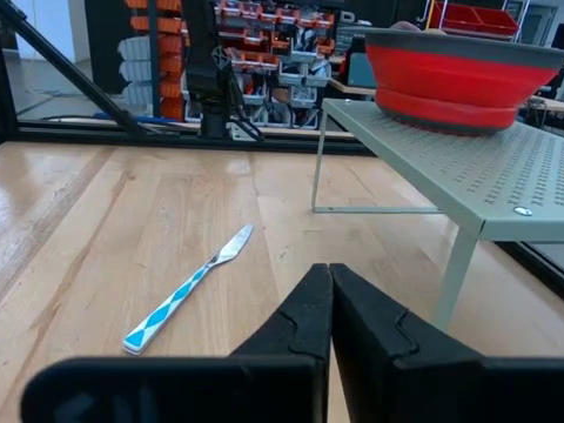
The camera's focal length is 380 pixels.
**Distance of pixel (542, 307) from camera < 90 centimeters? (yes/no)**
Yes

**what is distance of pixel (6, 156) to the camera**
60.8 centimeters

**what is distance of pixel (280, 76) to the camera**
234.4 centimeters

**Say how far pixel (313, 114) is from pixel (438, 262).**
215.3 centimeters

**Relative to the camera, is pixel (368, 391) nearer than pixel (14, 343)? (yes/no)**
Yes

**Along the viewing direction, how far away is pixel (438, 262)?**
43.8 centimeters

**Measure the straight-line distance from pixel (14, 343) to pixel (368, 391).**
30.9 centimeters

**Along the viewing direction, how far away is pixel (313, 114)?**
247.6 centimeters

